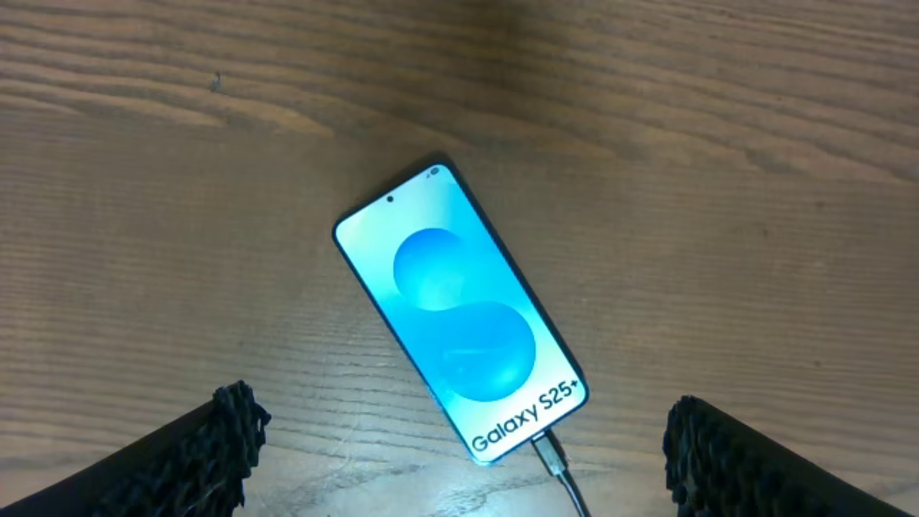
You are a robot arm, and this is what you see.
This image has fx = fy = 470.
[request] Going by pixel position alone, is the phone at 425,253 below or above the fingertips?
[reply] above
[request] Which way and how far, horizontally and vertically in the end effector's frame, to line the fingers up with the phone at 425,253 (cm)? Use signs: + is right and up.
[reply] -2.0, -3.5
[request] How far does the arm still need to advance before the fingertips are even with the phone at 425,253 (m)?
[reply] 0.156
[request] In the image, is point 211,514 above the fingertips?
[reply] no
